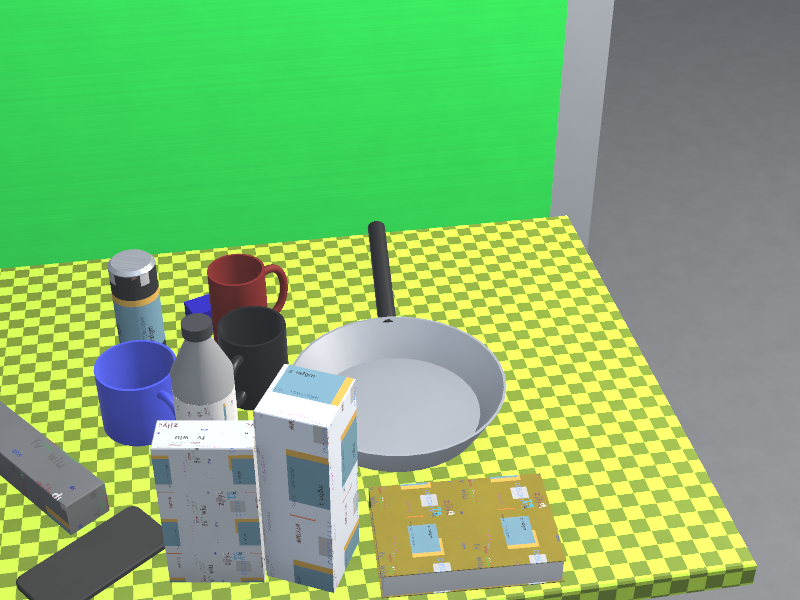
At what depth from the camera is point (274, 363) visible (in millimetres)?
1389

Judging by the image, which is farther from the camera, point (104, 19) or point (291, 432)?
point (104, 19)

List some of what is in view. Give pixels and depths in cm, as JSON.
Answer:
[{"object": "box", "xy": [209, 500], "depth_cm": 114.6}, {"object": "can", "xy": [136, 296], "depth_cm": 141.6}]

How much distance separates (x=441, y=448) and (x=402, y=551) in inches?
5.31

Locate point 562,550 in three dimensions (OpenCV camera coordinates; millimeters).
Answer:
(155, 239, 1206)

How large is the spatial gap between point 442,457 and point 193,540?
285 mm

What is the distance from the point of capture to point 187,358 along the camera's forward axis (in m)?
1.228

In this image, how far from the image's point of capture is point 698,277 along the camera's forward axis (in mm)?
2888

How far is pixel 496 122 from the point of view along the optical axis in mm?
1774

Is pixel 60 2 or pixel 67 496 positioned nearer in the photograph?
pixel 67 496

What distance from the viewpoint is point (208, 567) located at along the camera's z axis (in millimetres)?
1197

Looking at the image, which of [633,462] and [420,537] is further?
[633,462]

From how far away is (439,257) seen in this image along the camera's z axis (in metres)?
1.667

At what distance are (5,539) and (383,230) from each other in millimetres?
597

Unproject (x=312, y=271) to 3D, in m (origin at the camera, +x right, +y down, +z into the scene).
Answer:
(-0.113, -0.037, 1.639)

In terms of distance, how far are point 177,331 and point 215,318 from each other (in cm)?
9.4

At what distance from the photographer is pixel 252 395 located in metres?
1.402

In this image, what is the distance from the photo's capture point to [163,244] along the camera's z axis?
5.880ft
